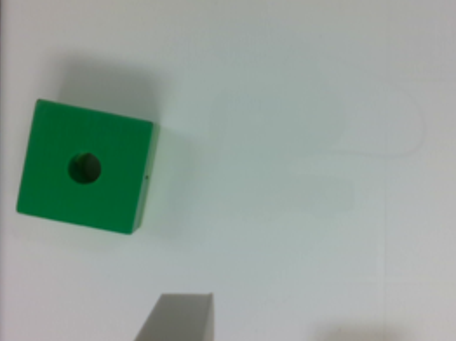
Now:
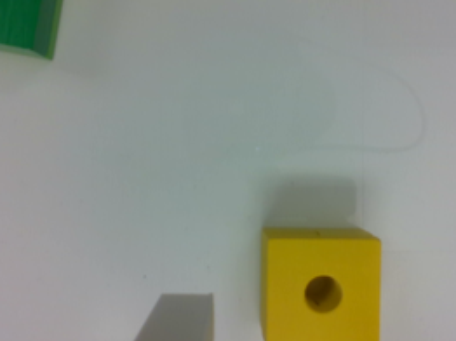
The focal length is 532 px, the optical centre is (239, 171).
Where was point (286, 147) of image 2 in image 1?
[333, 298]
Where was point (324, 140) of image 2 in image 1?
[366, 293]
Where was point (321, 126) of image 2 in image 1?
[363, 281]
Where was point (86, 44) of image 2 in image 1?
[168, 212]
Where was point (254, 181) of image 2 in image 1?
[306, 327]
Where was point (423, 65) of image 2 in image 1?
[451, 231]
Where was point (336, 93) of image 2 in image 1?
[376, 253]
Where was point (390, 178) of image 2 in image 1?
[422, 326]
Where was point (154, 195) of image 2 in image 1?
[220, 337]
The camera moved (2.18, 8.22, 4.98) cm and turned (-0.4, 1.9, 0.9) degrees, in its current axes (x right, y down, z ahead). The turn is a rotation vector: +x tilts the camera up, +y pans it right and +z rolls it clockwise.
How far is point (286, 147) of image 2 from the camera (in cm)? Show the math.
Match in image 1: (333, 298)
Lens distortion: small
Corrected for the turn = (333, 298) rotated by (0.4, -1.9, -0.9) degrees = (317, 292)
Disparity in y = 292 - 147 = 145 px
Pixels from centre = 292 - 171 = 121 px
Depth = (focal length · move down - pixels from centre · move ahead) / disparity = (532 · 8.22 - 121 · 4.98) / 145 = (4373.04 - 602.58) / 145 = 3770.46 / 145 = 26.0 cm
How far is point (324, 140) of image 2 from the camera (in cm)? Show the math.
Match in image 1: (366, 293)
Lens distortion: small
Corrected for the turn = (366, 293) rotated by (0.4, -1.9, -0.9) degrees = (349, 286)
Disparity in y = 286 - 140 = 146 px
Pixels from centre = 286 - 171 = 115 px
Depth = (focal length · move down - pixels from centre · move ahead) / disparity = (532 · 8.22 - 115 · 4.98) / 146 = (4373.04 - 572.7) / 146 = 3800.34 / 146 = 26.0 cm
